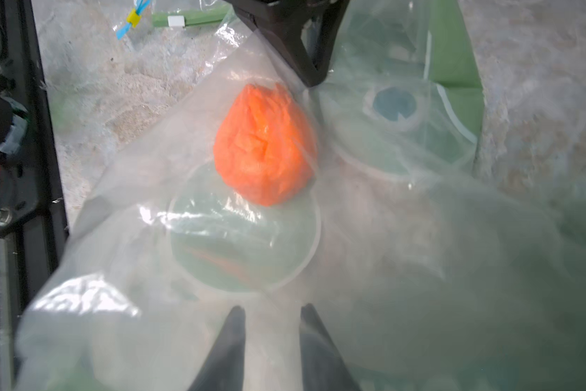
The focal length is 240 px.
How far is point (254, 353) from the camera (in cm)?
14.7
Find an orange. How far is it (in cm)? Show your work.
Location: (264, 146)
Opposite edges: (232, 104), (296, 192)
Span in the image = √((296 − 232)² + (192 − 104)²) = 109 px
Real span ≈ 6.4 cm
Distance = focal length × real span ÷ span in the image = 240 × 6.4 ÷ 109 = 14.1 cm
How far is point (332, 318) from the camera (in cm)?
14.4
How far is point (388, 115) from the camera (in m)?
0.17
